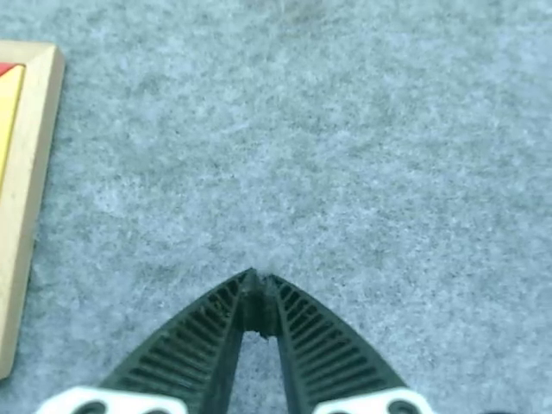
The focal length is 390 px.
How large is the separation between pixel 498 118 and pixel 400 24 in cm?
5.7

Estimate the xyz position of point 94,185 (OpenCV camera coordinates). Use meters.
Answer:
(-0.071, -0.008, 0.145)

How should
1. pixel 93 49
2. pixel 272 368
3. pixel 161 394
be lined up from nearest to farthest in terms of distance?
pixel 161 394 < pixel 272 368 < pixel 93 49

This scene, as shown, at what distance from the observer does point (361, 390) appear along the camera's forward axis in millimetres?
80

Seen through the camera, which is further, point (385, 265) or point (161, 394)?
point (385, 265)

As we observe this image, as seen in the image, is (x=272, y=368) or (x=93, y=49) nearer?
(x=272, y=368)

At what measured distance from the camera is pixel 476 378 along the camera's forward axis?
0.137 metres

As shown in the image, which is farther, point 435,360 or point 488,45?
point 488,45

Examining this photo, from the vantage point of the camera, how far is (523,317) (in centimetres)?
14.3

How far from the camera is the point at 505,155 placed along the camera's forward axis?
0.155 meters

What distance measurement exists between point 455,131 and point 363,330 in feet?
0.283

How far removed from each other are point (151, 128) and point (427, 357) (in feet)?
0.434

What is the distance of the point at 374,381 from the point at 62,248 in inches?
4.56

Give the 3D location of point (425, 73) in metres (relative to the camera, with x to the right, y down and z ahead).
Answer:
(0.058, -0.055, 0.162)

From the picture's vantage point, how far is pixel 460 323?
0.141 metres

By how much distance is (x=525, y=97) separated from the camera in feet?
0.529

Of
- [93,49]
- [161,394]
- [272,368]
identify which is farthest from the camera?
[93,49]

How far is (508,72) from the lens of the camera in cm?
16.4

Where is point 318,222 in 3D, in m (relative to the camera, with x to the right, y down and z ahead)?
(0.012, 0.006, 0.147)

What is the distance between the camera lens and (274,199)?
0.148m

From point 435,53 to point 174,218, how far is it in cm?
12.7

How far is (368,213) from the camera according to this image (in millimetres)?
148

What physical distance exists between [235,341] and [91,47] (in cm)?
13.0
